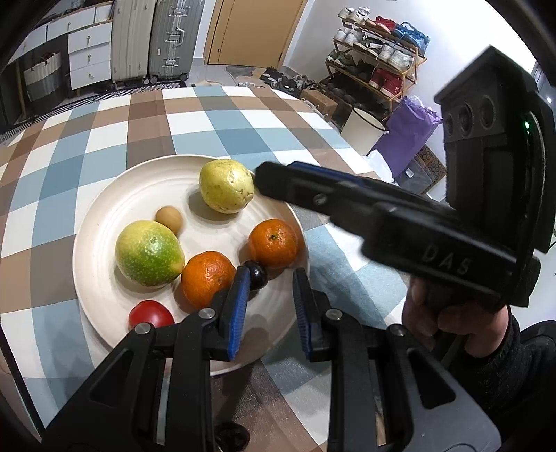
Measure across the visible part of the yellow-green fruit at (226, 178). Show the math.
Real size ≈ 4.7 cm
Endpoints: (226, 159), (226, 213)
Apparent size = 213 - 159 = 54 px
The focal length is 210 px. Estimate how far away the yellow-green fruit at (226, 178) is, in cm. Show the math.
Distance = focal length * real size / apparent size = 210 * 4.7 / 54 = 18.3 cm
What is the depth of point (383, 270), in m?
0.23
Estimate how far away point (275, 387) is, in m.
0.13
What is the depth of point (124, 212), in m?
0.16
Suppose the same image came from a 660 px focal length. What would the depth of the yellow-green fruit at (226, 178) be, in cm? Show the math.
Distance = focal length * real size / apparent size = 660 * 4.7 / 54 = 57.4 cm
